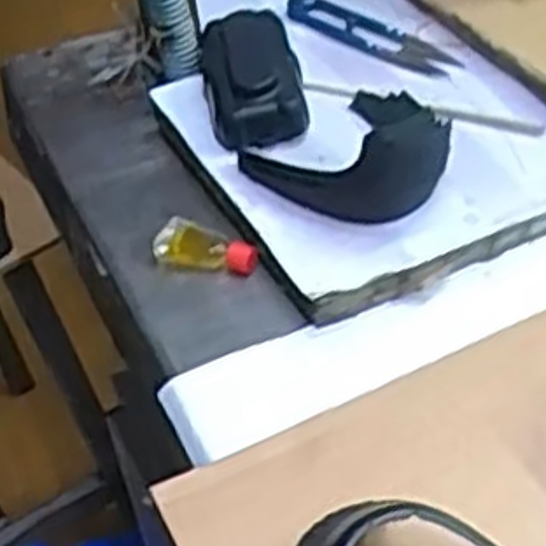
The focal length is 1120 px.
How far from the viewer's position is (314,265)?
1.753ft

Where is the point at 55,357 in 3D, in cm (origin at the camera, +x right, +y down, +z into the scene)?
(-30.2, 11.8, 155.2)

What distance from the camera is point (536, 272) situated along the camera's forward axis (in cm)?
56.6

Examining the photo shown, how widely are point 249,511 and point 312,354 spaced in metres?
0.111

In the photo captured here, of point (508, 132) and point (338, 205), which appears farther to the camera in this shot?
point (508, 132)

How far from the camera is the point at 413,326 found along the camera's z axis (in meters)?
0.550

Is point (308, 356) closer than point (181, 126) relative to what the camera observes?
Yes

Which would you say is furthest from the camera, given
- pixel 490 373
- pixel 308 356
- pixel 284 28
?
pixel 284 28

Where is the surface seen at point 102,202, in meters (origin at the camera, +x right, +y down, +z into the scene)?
(-0.094, -0.039, 0.614)

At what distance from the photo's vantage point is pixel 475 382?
48.7 centimetres

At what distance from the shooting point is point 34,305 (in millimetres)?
1484

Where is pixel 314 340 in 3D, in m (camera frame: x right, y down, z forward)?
(0.020, 0.032, 0.538)

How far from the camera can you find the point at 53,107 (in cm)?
70.3

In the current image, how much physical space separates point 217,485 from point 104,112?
303 mm

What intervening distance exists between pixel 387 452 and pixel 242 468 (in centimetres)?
6.0

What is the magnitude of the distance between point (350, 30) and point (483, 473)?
31.8 cm

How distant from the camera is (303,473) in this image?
1.510 feet

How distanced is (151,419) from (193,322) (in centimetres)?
26.1

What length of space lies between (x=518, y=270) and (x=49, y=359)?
3.580ft

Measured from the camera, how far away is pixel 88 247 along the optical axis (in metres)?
0.606

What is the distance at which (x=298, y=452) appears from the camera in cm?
47.0

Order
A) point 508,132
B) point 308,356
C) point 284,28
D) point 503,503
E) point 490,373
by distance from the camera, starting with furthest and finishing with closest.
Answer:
1. point 284,28
2. point 508,132
3. point 308,356
4. point 490,373
5. point 503,503

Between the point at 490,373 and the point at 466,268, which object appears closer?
the point at 490,373
